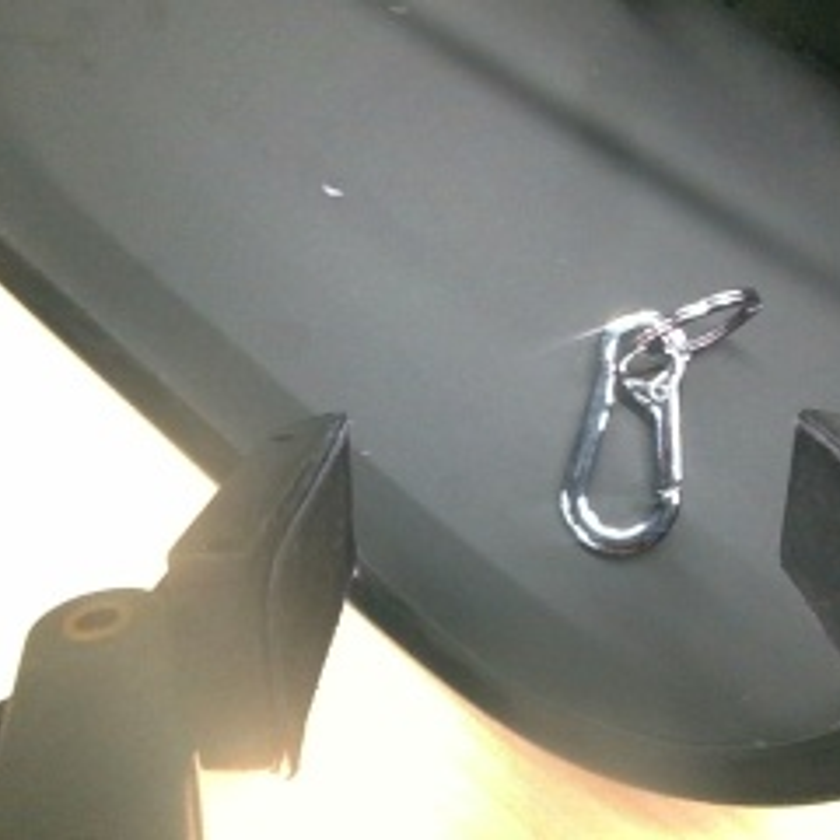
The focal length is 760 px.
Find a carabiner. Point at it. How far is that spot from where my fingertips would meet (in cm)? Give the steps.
Where the fingertips would meet: pixel (562, 463), depth ~ 11.2 cm
Carabiner: pixel (649, 386), depth ~ 15.9 cm
Ahead = object depth - fingertip depth = 15.9 - 11.2 = 4.7 cm
Right of the fingertips ~ 2.2 cm
Down from the fingertips ~ -1.3 cm
Distance = sqrt(ahead**2 + right**2 + down**2) = sqrt(4.7**2 + 2.2**2 + (-1.3)**2) = 5.3 cm
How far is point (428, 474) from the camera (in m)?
0.159
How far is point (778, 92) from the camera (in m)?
0.169
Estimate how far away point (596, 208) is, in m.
0.167
